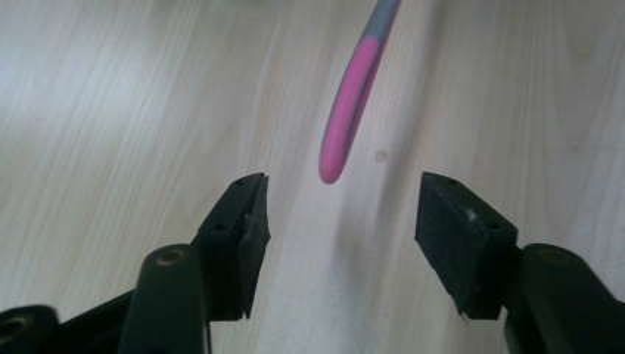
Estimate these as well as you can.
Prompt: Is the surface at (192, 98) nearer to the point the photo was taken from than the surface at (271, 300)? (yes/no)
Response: No.

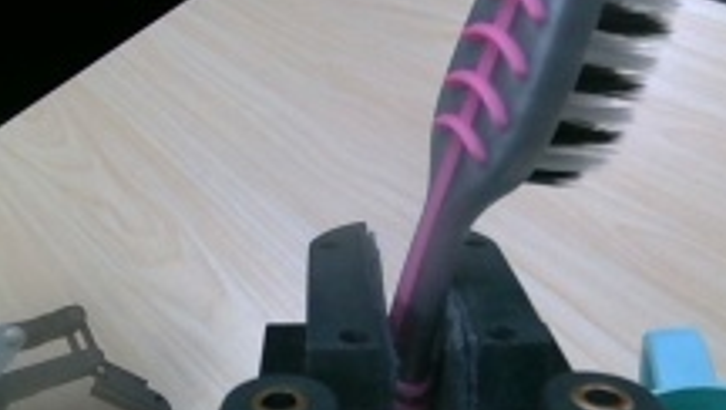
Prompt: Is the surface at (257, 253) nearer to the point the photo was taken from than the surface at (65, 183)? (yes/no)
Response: Yes.

